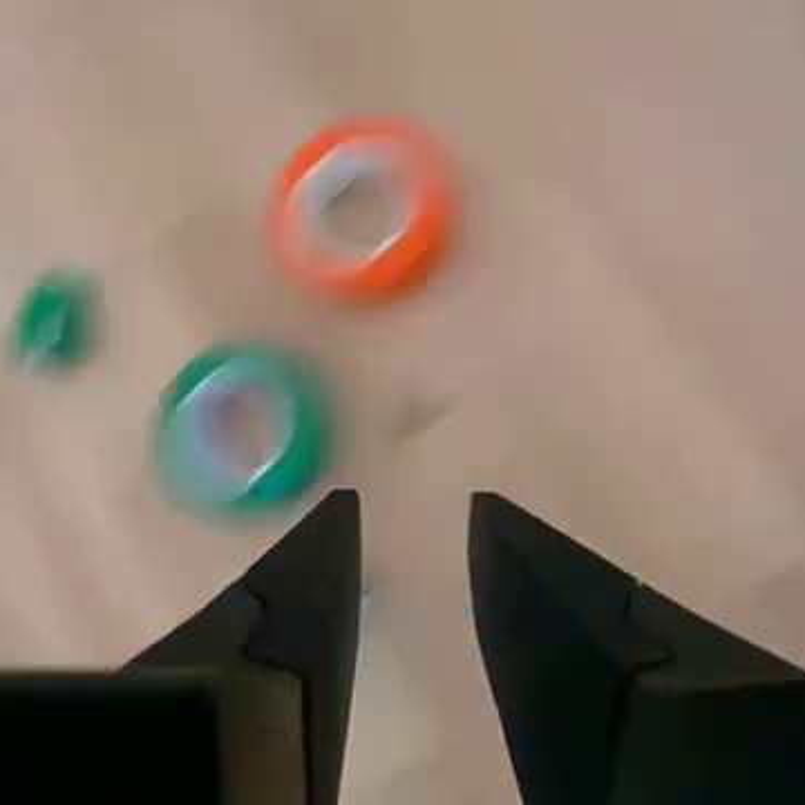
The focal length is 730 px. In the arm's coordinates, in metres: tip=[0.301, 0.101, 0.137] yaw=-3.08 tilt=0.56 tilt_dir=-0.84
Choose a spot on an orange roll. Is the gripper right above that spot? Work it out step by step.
Orange roll: pixel (361, 206)
Going straight down, the gripper lands at: (542, 482)
Error right in the picture ≈ -0.067 m
Error up in the picture ≈ 0.104 m
Picture right, in the arm's axes = (cos(yaw), sin(yaw)) = (cos(-3.08), sin(-3.08)) = (-0.998, -0.062)
Picture up, in the arm's axes = (-sin(yaw), cos(yaw)) = (0.062, -0.998)
Move = error right * picture right + error up * picture up = -0.067 * (-0.998, -0.062) + 0.104 * (0.062, -0.998) = (0.073, -0.100) m
New position = tip + move = (0.301, 0.101) + (0.073, -0.100) = (0.374, 0.001) m
Length of the move = sqrt(0.073^2 + (-0.100)^2) = 0.124 m
Lined up (within 0.02 m)? 0.124 >= 0.02, so no
